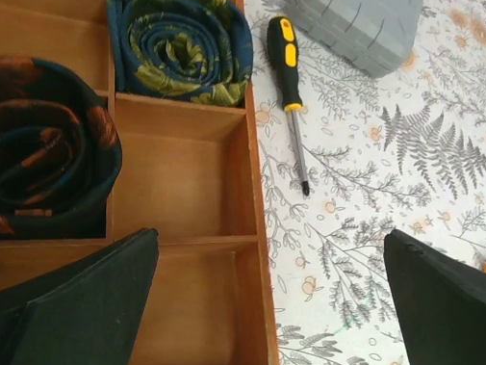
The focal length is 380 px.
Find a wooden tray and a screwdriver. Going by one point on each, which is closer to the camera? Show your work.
Wooden tray: pixel (204, 357), depth ≈ 23.1 cm
Screwdriver: pixel (281, 35), depth ≈ 31.1 cm
Comparison: 23.1 < 31.1
Closer: wooden tray
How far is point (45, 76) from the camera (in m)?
0.178
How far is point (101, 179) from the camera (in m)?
0.178
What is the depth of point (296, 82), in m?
0.314
